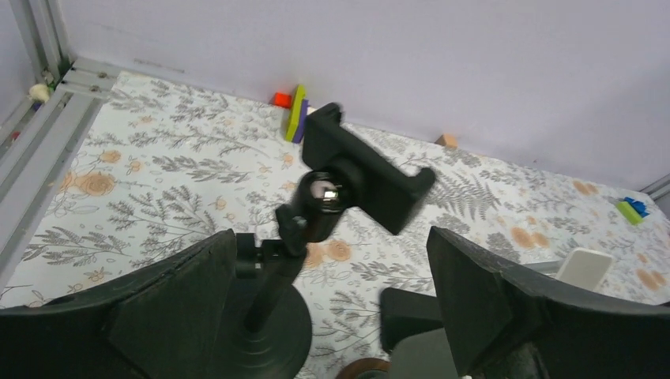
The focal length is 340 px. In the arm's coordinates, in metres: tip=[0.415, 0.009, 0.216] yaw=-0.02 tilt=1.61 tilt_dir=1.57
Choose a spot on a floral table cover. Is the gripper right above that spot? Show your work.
Floral table cover: at (187, 170)
Going straight down, the gripper lands at: (258, 356)
Offset right in the image ≈ -0.110 m
Offset up in the image ≈ 0.192 m
Image right, in the arm's axes = (cos(yaw), sin(yaw)) = (cos(-0.02), sin(-0.02)) = (1.000, -0.020)
Image up, in the arm's axes = (-sin(yaw), cos(yaw)) = (0.020, 1.000)
Move = offset right × image right + offset up × image up = -0.110 × (1.000, -0.020) + 0.192 × (0.020, 1.000) = (-0.106, 0.194) m
New position = tip + move = (0.415, 0.009) + (-0.106, 0.194) = (0.309, 0.203) m
Distance to move = √((-0.106)² + 0.194²) = 0.221 m
Lined up (within 0.02 m)? 0.221 ≥ 0.02, so no
